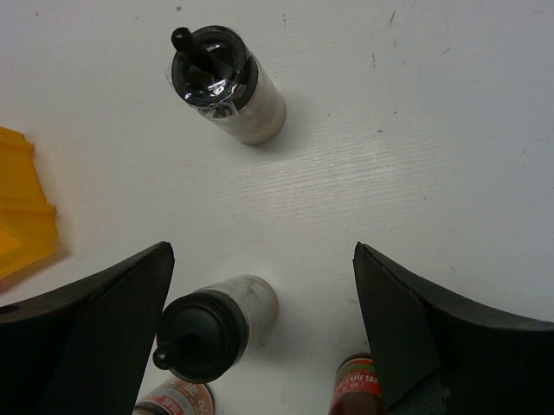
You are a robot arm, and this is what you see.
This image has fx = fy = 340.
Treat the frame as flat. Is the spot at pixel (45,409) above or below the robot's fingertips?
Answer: below
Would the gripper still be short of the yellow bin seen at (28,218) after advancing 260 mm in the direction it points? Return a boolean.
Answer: false
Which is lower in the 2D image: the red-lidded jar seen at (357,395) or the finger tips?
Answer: the red-lidded jar seen at (357,395)
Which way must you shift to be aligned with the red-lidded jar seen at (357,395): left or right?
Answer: right
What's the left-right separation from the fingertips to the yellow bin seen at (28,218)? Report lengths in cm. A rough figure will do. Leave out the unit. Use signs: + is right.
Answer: -27
